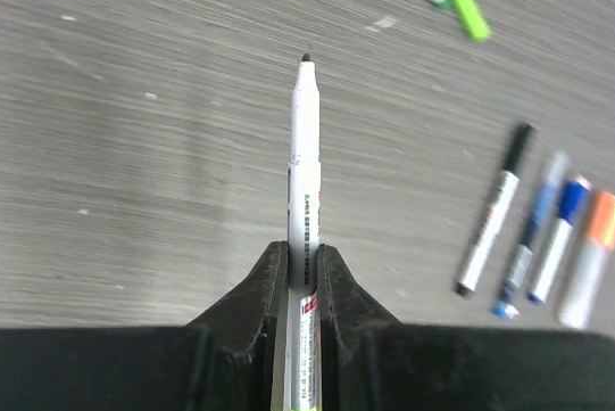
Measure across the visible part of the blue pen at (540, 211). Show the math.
Real span ~ 14.4 cm
Edges: (502, 318), (562, 153)
Span in pixels = sqrt((562 - 502)**2 + (318 - 153)**2) = 176 px
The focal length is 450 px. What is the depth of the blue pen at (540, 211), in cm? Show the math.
Distance from the camera = focal length * real span / span in pixels = 450 * 14.4 / 176 = 36.8 cm
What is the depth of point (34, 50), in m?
0.227
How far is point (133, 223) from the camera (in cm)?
24.8
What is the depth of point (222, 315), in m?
0.085
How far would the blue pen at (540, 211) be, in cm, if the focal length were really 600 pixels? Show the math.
Distance from the camera = focal length * real span / span in pixels = 600 * 14.4 / 176 = 49.1 cm
